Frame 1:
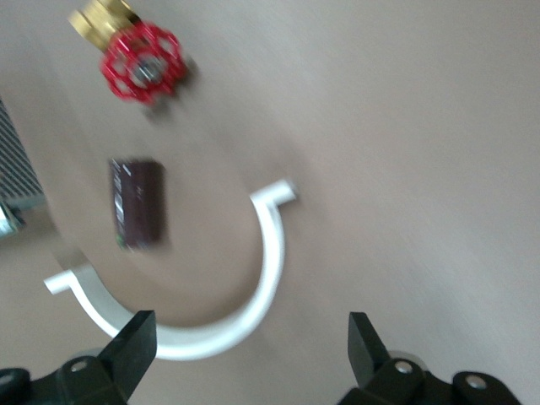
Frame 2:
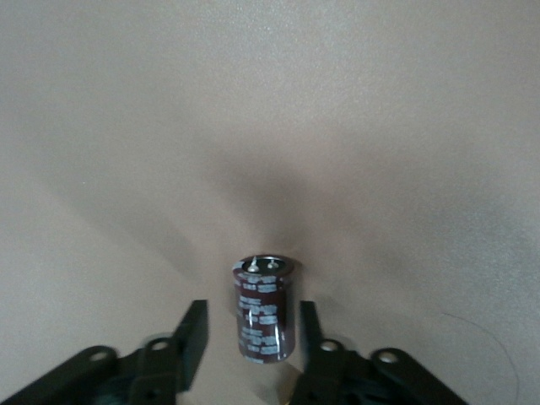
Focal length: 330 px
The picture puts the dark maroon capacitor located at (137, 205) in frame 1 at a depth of twenty-two centimetres.
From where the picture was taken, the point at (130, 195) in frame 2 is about eighteen centimetres away.
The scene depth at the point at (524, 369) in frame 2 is sixteen centimetres.
